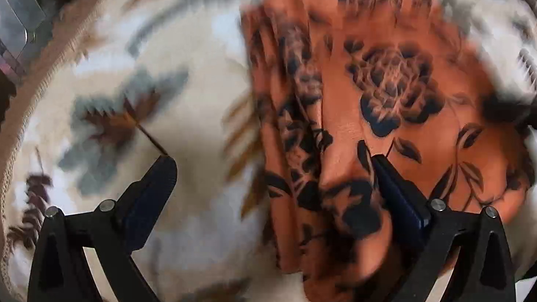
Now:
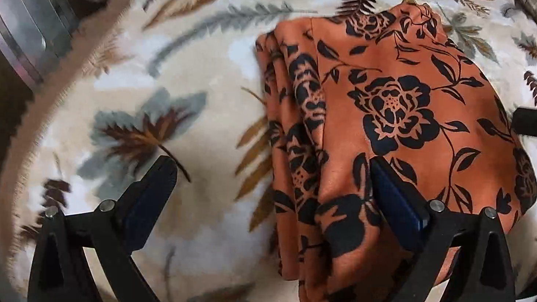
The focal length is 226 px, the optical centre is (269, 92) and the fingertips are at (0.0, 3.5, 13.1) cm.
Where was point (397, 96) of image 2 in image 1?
[398, 64]
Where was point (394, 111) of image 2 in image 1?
[395, 82]
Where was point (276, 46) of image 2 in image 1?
[262, 13]
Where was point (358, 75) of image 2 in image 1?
[354, 42]
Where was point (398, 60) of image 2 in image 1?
[396, 25]
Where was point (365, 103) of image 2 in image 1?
[363, 77]
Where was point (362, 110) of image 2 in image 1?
[360, 87]
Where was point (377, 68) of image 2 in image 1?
[374, 34]
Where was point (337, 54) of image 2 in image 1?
[329, 20]
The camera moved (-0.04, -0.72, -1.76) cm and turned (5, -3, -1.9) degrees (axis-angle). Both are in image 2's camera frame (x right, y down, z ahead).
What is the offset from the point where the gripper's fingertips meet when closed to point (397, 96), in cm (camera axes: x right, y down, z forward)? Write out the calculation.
In image 1: (398, 64)
Lens distortion: significant, but it mostly cancels in the depth
Without the rotation = (398, 64) rotated by (-5, 3, 1.9) degrees = (414, 88)
Disparity in x = 414 - 397 = 17 px
Pixels from centre = 414 - 269 = 145 px
Depth = (focal length * move right - pixels from centre * move ahead) / disparity = (226 * (-0.04) - 145 * (-1.76)) / 17 = (-9.04 - (-255.2)) / 17 = 246.16 / 17 = 14.5 cm
Right of the camera ~ 9.3 cm
Down from the camera ~ 0.3 cm
Offset = (right, down, depth) - fingertips = (9.3, 0.3, 14.5) - (0.0, 3.5, 13.1) = (9.3, -3.2, 1.4) cm
Between the fingers? no
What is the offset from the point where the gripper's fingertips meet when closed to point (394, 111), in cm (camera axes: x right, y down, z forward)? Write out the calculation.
In image 1: (395, 82)
Lens distortion: significant, but it mostly cancels in the depth
Without the rotation = (395, 82) rotated by (-5, 3, 1.9) degrees = (411, 106)
Disparity in x = 411 - 394 = 17 px
Pixels from centre = 411 - 269 = 142 px
Depth = (focal length * move right - pixels from centre * move ahead) / disparity = (226 * (-0.04) - 142 * (-1.76)) / 17 = (-9.04 - (-249.92)) / 17 = 240.88 / 17 = 14.2 cm
Right of the camera ~ 8.9 cm
Down from the camera ~ 1.3 cm
Offset = (right, down, depth) - fingertips = (8.9, 1.3, 14.2) - (0.0, 3.5, 13.1) = (8.9, -2.2, 1.1) cm
Between the fingers? no
